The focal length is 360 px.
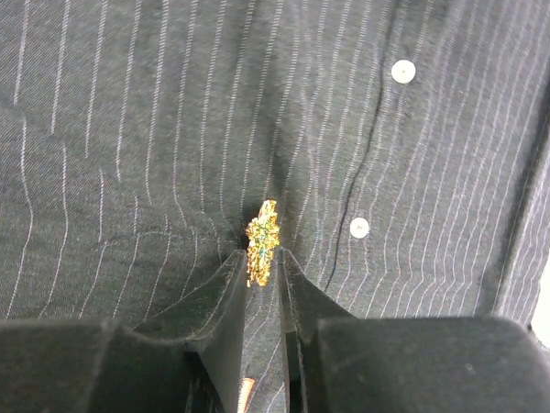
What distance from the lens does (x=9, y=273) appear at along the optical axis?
13.6 cm

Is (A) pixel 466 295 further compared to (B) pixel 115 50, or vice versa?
(A) pixel 466 295

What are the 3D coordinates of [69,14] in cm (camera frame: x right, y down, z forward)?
(-7.5, -7.0, 13.0)

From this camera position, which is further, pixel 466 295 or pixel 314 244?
pixel 466 295

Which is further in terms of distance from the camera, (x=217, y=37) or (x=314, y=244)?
(x=314, y=244)

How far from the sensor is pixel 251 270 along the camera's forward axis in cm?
16.0

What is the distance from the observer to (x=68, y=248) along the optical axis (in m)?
0.144

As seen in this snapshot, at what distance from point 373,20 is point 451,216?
5.36 inches

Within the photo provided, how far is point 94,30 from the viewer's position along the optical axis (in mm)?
135

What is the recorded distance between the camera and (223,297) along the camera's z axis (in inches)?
3.78

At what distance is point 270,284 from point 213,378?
11.2cm

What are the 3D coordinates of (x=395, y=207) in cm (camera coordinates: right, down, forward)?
(7.3, 0.1, 21.9)

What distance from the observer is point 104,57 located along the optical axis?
138mm

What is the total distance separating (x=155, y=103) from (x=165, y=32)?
0.092ft

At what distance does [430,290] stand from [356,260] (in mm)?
76

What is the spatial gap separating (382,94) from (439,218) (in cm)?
9.5

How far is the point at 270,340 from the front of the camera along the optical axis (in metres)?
0.198

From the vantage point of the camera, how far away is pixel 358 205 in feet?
0.674

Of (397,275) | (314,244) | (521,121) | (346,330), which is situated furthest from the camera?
(521,121)

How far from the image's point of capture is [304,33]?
17.1 cm

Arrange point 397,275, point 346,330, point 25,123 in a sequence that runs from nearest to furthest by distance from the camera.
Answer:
point 346,330, point 25,123, point 397,275

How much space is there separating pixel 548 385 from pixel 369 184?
18.0 cm

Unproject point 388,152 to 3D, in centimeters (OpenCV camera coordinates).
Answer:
(6.5, -3.1, 20.6)
